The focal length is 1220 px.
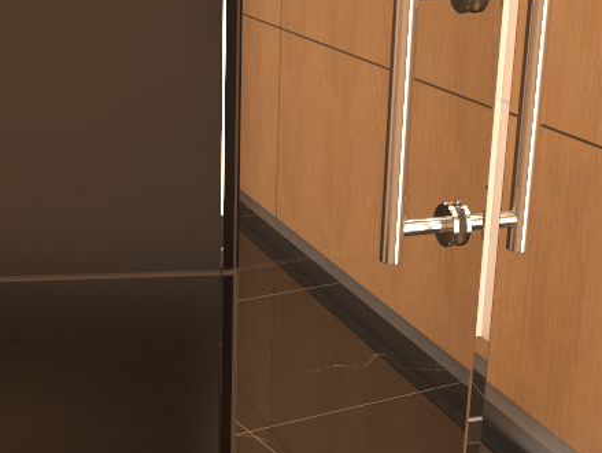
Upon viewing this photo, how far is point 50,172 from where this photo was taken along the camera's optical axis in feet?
6.58

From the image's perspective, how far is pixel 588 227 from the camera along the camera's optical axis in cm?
320

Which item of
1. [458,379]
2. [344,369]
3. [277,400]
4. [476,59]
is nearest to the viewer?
[476,59]

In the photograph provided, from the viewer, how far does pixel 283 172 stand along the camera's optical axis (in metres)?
1.77

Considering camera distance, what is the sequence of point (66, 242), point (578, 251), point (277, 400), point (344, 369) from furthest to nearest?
point (578, 251), point (66, 242), point (277, 400), point (344, 369)

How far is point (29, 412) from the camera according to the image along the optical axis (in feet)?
6.96

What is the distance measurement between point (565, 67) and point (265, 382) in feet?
5.44

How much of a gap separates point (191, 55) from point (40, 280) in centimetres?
46

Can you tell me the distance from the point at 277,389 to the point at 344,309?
1.06 ft

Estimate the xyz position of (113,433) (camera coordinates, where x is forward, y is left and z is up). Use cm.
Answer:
(216, 34, -37)

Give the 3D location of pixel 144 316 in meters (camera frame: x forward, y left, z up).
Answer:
(2.11, 0.27, -0.16)

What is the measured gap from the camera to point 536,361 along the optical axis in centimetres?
348

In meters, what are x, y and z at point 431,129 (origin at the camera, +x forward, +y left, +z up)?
(1.33, -0.14, 0.10)

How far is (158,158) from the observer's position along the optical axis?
2034 millimetres

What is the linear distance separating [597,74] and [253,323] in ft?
4.98

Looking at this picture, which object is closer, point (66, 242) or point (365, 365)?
point (365, 365)

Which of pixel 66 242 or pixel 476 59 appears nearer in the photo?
pixel 476 59

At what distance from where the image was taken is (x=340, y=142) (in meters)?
1.56

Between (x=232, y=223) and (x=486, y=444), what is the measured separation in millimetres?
1809

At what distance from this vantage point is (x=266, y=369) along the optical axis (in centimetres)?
191

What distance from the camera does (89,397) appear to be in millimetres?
2134

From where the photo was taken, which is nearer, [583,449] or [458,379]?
[458,379]

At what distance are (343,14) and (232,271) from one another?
637 mm
